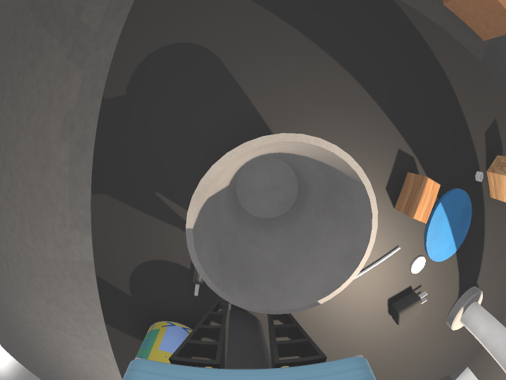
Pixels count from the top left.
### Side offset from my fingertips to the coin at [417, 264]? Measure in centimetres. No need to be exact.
Right 21 cm.

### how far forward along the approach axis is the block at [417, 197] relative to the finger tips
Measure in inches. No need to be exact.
Approx. 1 in.

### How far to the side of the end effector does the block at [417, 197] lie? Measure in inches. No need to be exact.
Right 6 in.

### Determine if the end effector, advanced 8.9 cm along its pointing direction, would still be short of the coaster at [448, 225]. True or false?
False.

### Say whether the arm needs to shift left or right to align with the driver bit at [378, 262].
Right.

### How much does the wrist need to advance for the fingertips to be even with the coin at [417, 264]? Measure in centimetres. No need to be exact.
Approx. 5 cm.

